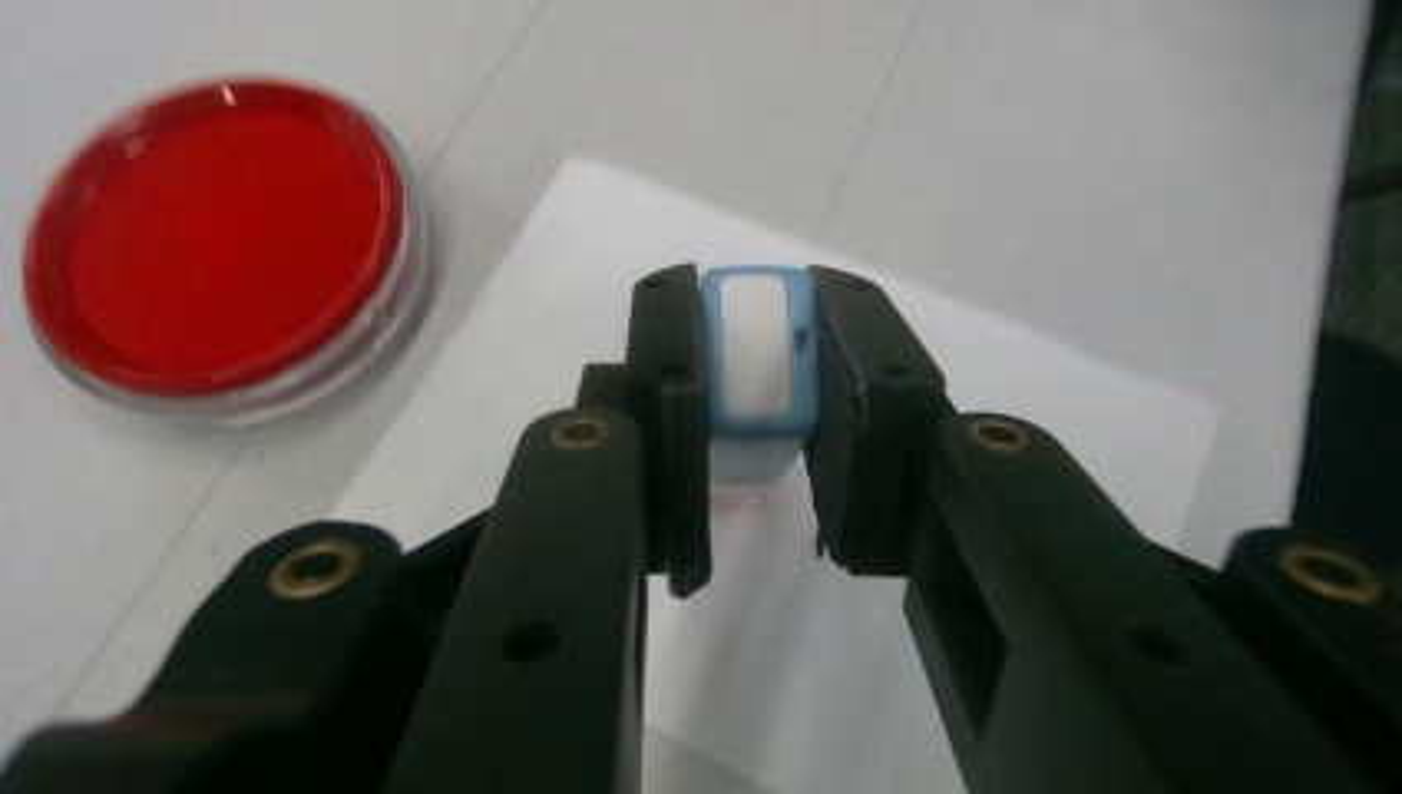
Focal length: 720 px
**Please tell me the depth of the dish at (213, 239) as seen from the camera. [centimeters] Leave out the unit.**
15.0

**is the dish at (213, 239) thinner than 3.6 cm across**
no

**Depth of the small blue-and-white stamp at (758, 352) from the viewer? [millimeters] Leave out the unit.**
104

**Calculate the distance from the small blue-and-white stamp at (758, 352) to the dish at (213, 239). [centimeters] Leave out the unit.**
12.3

